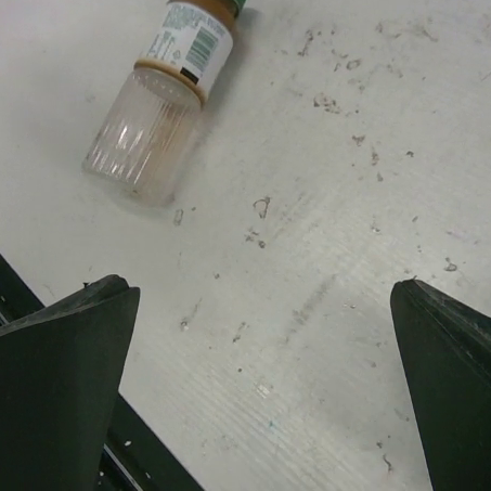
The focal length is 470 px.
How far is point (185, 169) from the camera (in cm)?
32.7
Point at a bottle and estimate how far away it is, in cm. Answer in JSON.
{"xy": [139, 150], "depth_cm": 30.7}
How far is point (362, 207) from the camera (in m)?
0.277
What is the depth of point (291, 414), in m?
0.255
